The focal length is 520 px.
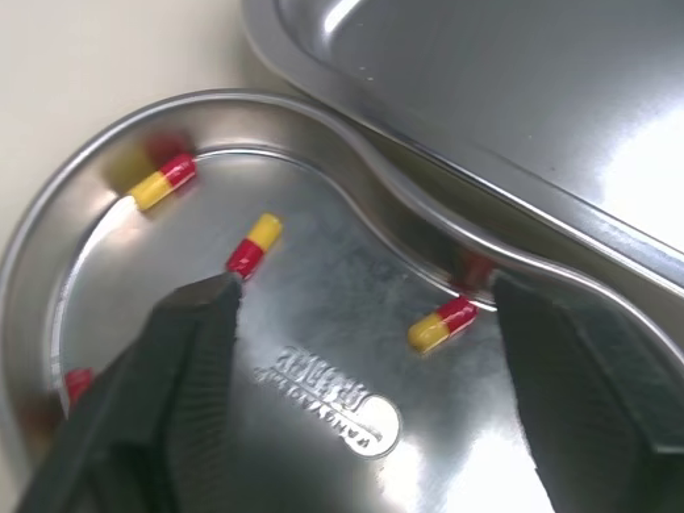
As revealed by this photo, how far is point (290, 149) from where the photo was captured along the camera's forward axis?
0.492ft

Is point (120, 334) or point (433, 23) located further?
point (433, 23)

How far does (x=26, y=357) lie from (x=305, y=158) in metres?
0.088

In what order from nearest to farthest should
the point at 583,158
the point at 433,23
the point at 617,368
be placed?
1. the point at 617,368
2. the point at 583,158
3. the point at 433,23

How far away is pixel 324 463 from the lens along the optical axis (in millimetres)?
125

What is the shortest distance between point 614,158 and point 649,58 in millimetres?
46

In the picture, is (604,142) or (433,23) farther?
(433,23)

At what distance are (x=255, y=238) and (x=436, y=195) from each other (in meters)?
0.051

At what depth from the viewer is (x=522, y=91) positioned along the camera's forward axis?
0.559 feet

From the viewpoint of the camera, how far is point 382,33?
180 millimetres

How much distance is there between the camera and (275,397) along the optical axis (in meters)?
0.131

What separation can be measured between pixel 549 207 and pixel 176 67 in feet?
0.410

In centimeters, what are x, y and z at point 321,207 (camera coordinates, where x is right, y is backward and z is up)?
(-0.6, -14.7, 1.4)

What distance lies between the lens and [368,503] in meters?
0.121

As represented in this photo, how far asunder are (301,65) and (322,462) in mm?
106

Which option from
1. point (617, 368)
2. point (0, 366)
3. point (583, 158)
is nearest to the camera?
point (617, 368)

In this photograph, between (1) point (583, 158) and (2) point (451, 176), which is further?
(1) point (583, 158)

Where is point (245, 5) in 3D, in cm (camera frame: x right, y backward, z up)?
(-2.9, -15.1, 7.5)

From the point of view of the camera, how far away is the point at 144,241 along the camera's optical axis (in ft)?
0.480

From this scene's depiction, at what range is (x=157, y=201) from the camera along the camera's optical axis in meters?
0.151

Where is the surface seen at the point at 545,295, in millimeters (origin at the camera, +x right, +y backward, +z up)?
(34, -89, -7)

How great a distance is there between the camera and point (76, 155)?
0.438 feet

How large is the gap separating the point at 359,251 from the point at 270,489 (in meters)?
0.064
